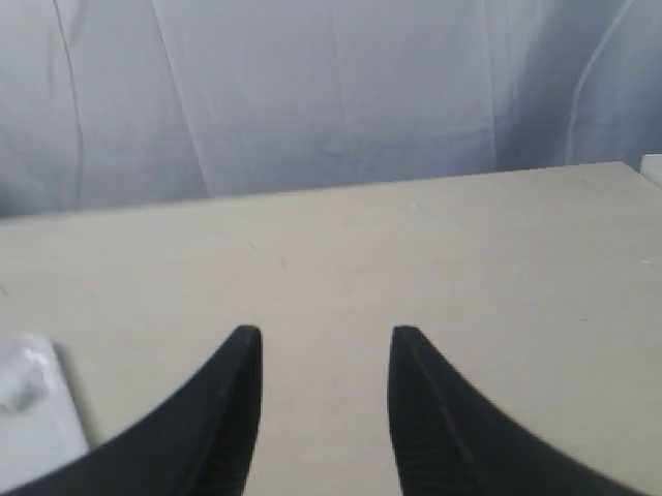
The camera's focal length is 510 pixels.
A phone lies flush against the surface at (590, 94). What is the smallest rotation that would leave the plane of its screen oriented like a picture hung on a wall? 4°
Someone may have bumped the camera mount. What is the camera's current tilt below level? 30°
